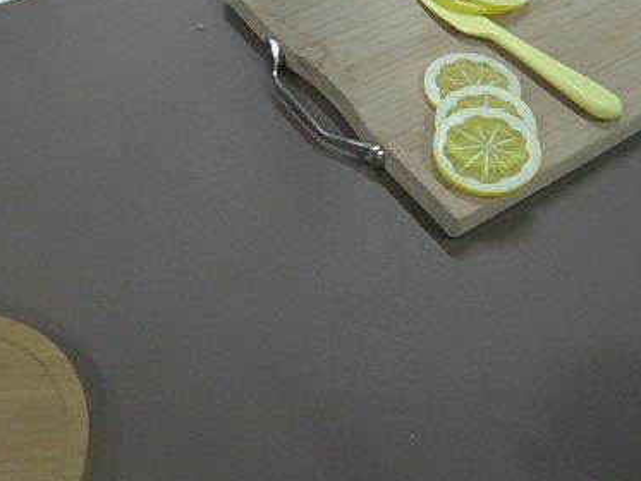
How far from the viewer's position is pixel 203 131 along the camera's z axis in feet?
1.494

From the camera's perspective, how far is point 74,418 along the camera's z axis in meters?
0.342

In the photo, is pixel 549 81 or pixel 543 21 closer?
pixel 549 81

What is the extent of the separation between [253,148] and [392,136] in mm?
78

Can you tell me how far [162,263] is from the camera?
0.400m

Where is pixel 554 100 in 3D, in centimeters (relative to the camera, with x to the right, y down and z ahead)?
(13.6, -8.1, 45.1)

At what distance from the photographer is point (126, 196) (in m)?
0.425

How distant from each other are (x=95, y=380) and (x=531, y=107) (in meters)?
0.271

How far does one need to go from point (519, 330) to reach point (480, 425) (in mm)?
54

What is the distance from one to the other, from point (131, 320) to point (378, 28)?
234 millimetres

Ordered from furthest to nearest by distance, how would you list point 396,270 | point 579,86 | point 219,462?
point 579,86 → point 396,270 → point 219,462

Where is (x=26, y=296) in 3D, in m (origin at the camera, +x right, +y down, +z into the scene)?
(-0.135, 0.025, 0.388)

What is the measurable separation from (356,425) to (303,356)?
4.1 centimetres

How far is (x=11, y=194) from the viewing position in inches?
16.71

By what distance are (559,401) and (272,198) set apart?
0.582 ft

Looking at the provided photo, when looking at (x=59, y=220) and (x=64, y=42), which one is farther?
(x=64, y=42)

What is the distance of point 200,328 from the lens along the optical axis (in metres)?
0.378

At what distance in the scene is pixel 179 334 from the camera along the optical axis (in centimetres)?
37.7

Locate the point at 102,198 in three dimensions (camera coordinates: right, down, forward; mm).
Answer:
(-112, -22, 425)

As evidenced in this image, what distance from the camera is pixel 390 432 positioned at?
349 millimetres

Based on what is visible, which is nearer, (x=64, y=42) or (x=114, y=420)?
(x=114, y=420)

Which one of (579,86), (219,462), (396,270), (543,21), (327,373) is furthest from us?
(543,21)

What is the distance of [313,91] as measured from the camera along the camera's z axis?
47.4cm
